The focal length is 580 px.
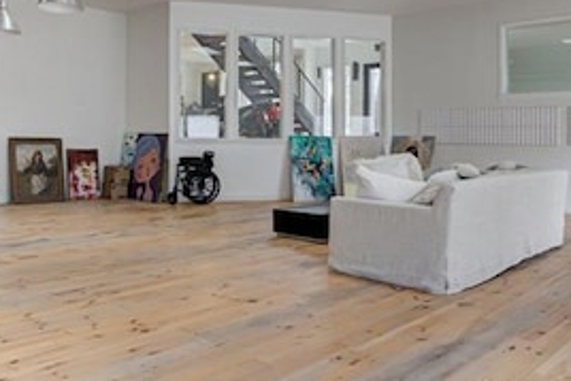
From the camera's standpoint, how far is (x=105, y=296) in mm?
3753

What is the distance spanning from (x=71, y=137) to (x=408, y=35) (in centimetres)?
590

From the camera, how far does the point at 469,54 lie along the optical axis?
9128mm

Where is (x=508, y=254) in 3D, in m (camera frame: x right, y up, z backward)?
(1.74, -0.48, -4.66)

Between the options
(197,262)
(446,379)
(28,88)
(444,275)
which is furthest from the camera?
(28,88)

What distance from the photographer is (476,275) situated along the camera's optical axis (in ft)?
13.8

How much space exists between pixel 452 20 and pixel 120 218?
604 centimetres

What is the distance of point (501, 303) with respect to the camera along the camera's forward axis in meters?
3.80

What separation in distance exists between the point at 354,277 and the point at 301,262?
2.05 ft

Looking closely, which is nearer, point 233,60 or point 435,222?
point 435,222

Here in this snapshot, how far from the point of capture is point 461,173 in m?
4.59

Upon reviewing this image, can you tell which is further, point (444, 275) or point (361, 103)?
point (361, 103)

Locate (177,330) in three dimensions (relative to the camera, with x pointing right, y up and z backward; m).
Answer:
(-0.58, -0.74, -3.14)

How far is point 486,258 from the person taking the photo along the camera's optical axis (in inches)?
171

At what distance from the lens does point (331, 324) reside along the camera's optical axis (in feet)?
10.8

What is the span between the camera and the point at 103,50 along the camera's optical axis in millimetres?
9537

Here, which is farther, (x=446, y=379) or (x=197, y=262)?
(x=197, y=262)

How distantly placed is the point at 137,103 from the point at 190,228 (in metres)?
3.89

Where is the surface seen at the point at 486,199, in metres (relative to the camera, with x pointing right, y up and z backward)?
(1.46, -0.05, -4.29)

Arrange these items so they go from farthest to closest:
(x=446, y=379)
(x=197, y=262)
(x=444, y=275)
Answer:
(x=197, y=262), (x=444, y=275), (x=446, y=379)

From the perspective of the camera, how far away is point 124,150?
971 cm

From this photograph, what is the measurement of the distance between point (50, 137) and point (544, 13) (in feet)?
25.3

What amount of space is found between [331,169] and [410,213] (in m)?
5.57
